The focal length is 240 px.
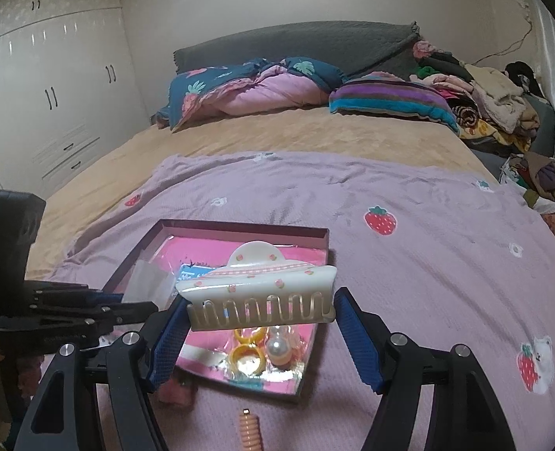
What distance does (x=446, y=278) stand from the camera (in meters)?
0.26

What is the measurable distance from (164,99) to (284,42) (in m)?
1.51

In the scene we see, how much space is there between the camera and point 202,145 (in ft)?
2.89

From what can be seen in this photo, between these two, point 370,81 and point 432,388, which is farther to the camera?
point 370,81

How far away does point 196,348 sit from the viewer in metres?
0.24

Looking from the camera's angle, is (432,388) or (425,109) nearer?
(432,388)

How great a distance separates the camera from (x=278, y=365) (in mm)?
220

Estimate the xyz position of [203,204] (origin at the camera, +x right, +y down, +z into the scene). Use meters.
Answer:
(-0.152, -0.043, 0.480)

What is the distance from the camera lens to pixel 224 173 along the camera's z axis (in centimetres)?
57.8

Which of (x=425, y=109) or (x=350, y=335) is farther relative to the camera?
(x=425, y=109)

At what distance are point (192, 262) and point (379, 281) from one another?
27.8 centimetres

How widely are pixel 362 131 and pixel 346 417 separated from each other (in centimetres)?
82.4

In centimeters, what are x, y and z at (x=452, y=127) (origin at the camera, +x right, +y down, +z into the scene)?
(80.9, -45.1, 82.0)

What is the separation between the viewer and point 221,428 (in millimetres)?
168

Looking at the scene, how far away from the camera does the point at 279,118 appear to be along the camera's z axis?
1.03 m

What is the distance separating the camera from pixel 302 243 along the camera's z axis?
35.5 cm

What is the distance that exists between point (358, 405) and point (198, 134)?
116.1cm

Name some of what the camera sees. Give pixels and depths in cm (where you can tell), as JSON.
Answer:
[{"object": "peach spiral tie", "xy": [252, 440]}, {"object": "blanket", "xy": [403, 285], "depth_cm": 27.3}]
